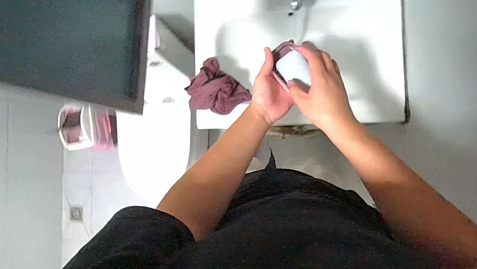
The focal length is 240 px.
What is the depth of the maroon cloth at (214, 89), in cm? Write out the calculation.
Edges: (205, 59), (248, 101)
True span ≈ 18.2 cm
Span in the image = √((248 - 205)² + (101 - 59)²) = 60 px
Depth = focal length × true span / span in the image = 240 × 18.2 / 60 = 72.8 cm
